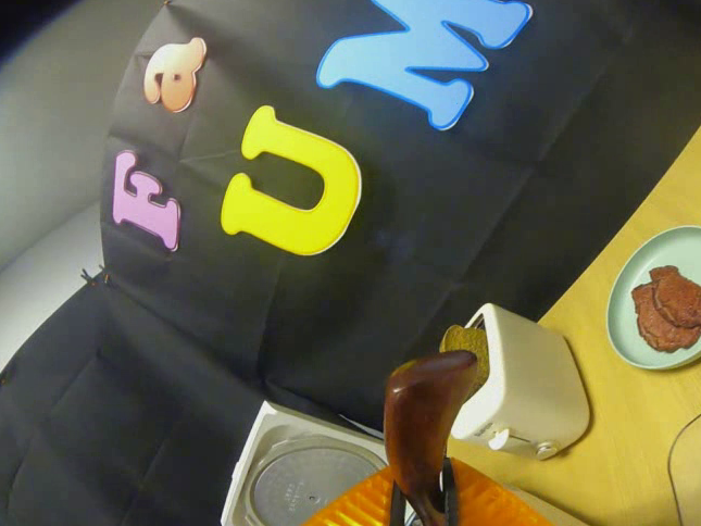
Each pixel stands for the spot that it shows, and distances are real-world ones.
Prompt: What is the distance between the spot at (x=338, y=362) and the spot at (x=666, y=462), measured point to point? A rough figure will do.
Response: Around 78 cm, point to point.

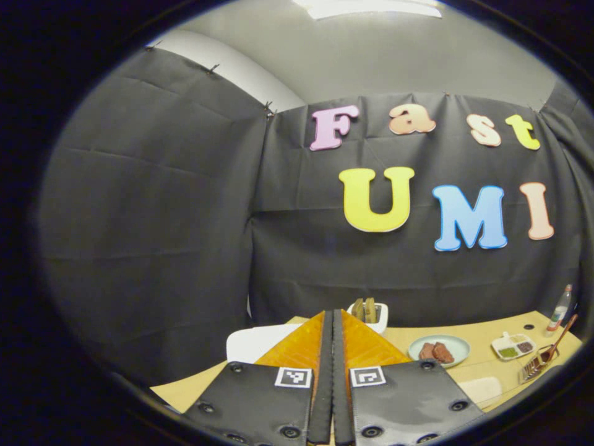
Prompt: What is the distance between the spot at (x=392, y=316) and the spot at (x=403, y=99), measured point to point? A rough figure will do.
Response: Around 136 cm, point to point.

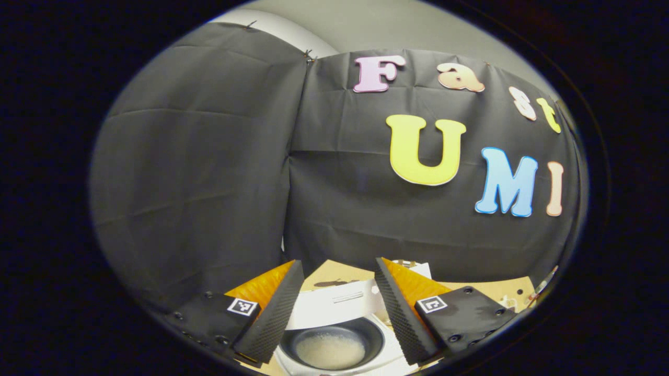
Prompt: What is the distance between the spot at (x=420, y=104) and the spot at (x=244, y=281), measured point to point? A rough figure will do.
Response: Around 142 cm, point to point.

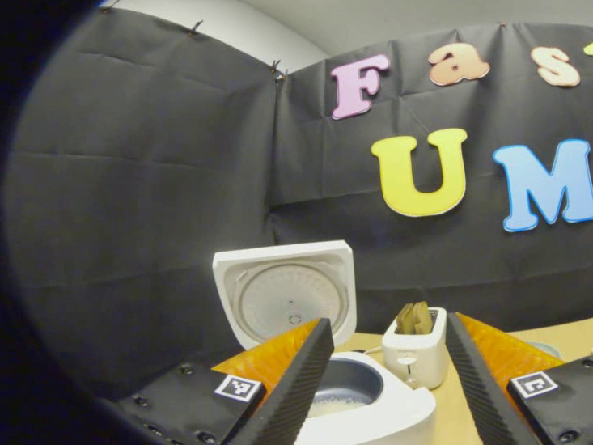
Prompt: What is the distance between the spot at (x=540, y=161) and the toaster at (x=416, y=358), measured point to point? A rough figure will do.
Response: Around 77 cm, point to point.

